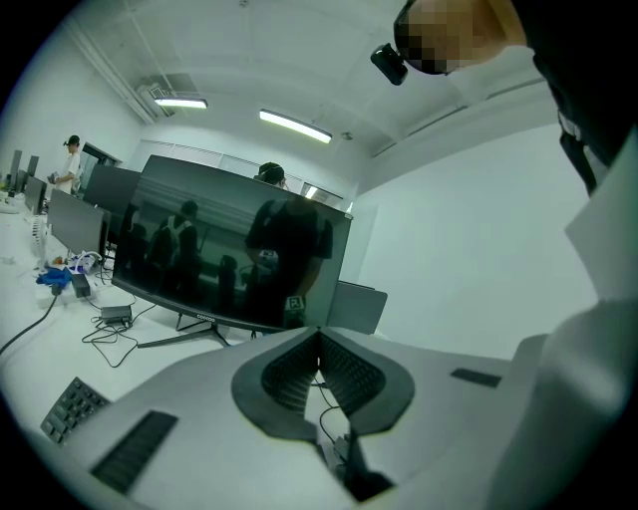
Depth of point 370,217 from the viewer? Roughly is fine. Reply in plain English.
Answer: In camera coordinates, point 370,217 has a depth of 8 ft.
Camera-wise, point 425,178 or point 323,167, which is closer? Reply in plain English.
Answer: From the camera's viewpoint, the closer of point 425,178 and point 323,167 is point 425,178.
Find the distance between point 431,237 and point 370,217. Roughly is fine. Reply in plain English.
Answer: The distance of point 431,237 from point 370,217 is about 4 ft.
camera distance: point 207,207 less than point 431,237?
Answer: Yes.
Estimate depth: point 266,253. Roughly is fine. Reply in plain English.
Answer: From the viewpoint of this photo, point 266,253 is 1 ft away.
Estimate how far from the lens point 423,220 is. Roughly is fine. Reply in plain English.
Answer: The scene depth at point 423,220 is 5 ft.
